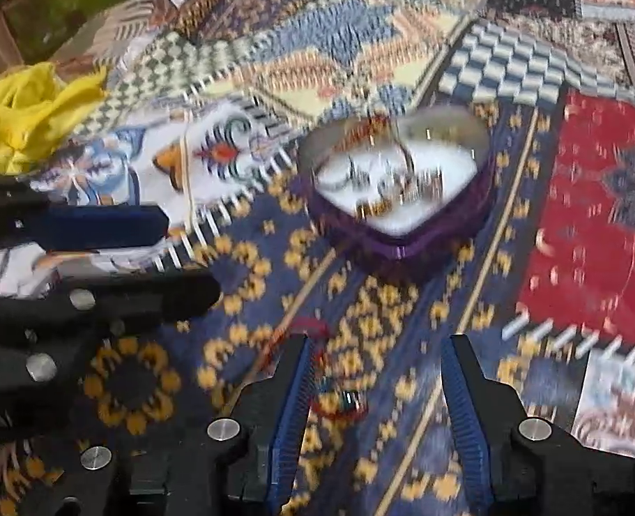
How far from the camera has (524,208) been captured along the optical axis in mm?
198

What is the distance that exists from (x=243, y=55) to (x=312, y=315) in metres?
0.270

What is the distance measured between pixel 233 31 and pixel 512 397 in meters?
0.518

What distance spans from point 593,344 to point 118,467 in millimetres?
162

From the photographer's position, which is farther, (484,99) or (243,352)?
(484,99)

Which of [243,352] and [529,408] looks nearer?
[529,408]

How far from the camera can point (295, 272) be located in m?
0.207

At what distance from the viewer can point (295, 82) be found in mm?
287

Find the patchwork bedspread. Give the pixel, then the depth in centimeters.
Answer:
[631,200], 18.0 centimeters

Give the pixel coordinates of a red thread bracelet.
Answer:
(334, 395)

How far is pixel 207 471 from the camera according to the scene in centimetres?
7.0

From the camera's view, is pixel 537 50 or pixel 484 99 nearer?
pixel 484 99

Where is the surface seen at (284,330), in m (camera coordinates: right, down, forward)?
(-0.015, 0.031, 0.186)

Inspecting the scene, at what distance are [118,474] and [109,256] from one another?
0.148 m

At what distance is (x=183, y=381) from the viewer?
17.3 cm

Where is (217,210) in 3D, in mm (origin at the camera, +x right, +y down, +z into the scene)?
(-54, -25, 227)

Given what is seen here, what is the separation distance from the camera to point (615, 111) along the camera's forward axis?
226 millimetres

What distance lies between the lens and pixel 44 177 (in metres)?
0.227

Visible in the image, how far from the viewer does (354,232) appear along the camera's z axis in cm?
18.0
